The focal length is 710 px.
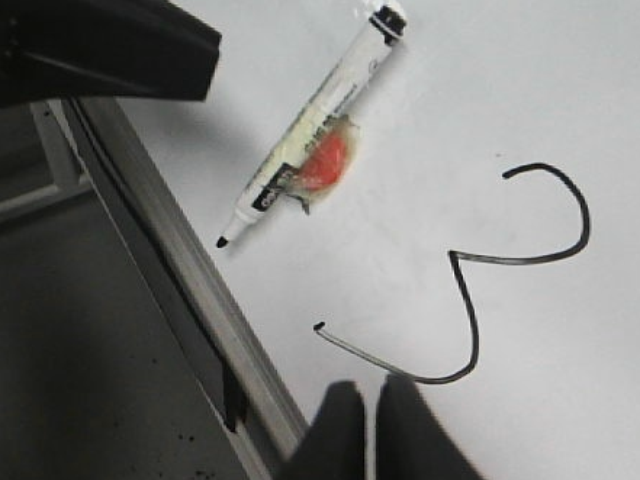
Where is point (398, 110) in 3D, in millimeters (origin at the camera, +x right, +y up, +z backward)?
(35, 58, -317)

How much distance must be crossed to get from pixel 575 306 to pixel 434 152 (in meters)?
0.088

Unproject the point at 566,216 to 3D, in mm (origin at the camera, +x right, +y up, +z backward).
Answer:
(97, 9, -273)

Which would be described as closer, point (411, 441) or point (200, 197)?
point (411, 441)

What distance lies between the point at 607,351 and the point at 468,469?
0.660 feet

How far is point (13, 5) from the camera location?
219 mm

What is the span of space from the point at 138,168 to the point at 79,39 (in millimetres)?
176

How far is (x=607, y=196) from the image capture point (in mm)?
265

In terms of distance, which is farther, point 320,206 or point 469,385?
point 320,206

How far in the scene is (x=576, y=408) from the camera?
0.268m

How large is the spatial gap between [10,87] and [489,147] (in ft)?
0.584

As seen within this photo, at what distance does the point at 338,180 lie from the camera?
13.12 inches

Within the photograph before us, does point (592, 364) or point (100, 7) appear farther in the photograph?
point (592, 364)

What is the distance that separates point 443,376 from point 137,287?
114.3 cm

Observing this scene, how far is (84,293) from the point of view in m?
1.358

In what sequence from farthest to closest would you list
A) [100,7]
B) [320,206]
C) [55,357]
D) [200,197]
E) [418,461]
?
1. [55,357]
2. [200,197]
3. [320,206]
4. [100,7]
5. [418,461]

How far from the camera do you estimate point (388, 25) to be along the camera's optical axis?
0.299m

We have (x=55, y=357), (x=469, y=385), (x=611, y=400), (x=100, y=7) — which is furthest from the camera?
(x=55, y=357)

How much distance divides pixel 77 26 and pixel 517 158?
0.554 feet

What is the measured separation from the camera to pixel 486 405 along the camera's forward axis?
0.287m

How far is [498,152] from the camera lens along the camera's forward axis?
29.0 centimetres

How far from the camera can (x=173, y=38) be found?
24.4 cm

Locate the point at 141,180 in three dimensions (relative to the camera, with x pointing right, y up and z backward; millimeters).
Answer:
(-99, 33, -404)
